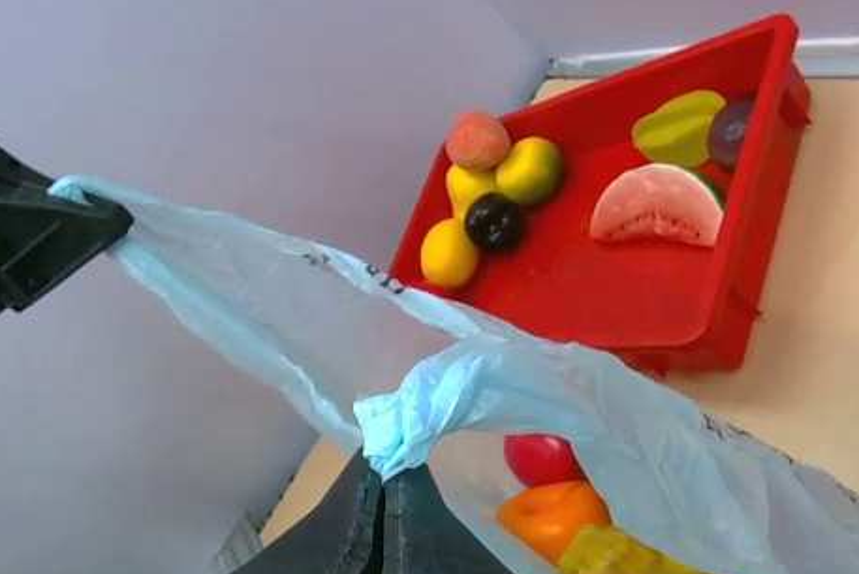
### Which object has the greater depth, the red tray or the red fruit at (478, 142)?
red fruit

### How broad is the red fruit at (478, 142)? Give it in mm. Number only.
61

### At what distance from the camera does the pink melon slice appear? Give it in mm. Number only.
635

